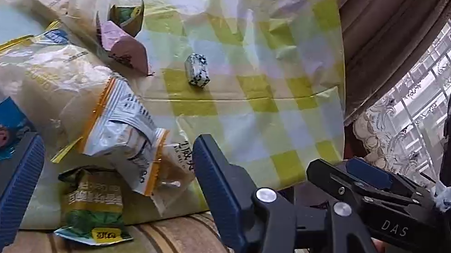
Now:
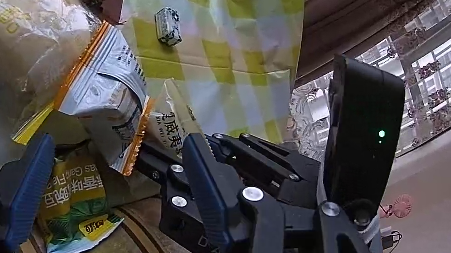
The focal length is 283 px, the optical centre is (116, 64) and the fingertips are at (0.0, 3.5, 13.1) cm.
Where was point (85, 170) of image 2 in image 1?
[109, 189]
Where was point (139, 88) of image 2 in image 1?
[145, 126]
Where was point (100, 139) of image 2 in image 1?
[121, 170]
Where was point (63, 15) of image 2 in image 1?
[84, 74]
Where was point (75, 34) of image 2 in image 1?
[94, 87]
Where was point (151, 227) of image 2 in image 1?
[175, 241]
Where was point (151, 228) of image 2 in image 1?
[174, 242]
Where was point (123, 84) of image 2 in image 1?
[129, 126]
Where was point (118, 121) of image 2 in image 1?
[130, 154]
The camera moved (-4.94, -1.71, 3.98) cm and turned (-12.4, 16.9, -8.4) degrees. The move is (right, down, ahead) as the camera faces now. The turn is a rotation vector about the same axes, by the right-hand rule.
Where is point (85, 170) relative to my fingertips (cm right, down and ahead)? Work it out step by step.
In image 1: (109, 189)
Lens distortion: small
Corrected for the turn = (109, 189) rotated by (12.4, -16.9, 8.4) degrees = (12, 118)
Shift in x = 12 − 85 = -73 px
Pixels from centre = 12 − 116 = -104 px
Depth = (focal length × move right − pixels from centre × move ahead) / shift = (283 × (-4.94) − (-104) × 3.98) / (-73) = (-1398.02 − (-413.92)) / (-73) = -984.1 / (-73) = 13.5 cm
Right of the camera ≈ -1.6 cm
Down from the camera ≈ 5.4 cm
Offset = (right, down, depth) − fingertips = (-1.6, 5.4, 13.5) − (0.0, 3.5, 13.1) = (-1.6, 1.9, 0.4) cm
If I closed now, would that point be between the fingertips? no
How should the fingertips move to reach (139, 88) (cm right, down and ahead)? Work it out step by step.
In image 1: (145, 126)
Lens distortion: small
Corrected for the turn = (145, 126) rotated by (12.4, -16.9, 8.4) degrees = (56, 61)
Shift in x = 56 − 139 = -83 px
Pixels from centre = 56 − 116 = -60 px
Depth = (focal length × move right − pixels from centre × move ahead) / shift = (283 × (-4.94) − (-60) × 3.98) / (-83) = (-1398.02 − (-238.8)) / (-83) = -1159.22 / (-83) = 14.0 cm
Right of the camera = (x − centre x) × depth / focal length = (139 − 116) × 14.0 / 283 = 1.1 cm
Down from the camera = (y − centre y) × depth / focal length = (88 − 64) × 14.0 / 283 = 1.2 cm
Offset = (right, down, depth) − fingertips = (1.1, 1.2, 14.0) − (0.0, 3.5, 13.1) = (1.1, -2.3, 0.9) cm
If I closed now, would that point be between the fingertips? no
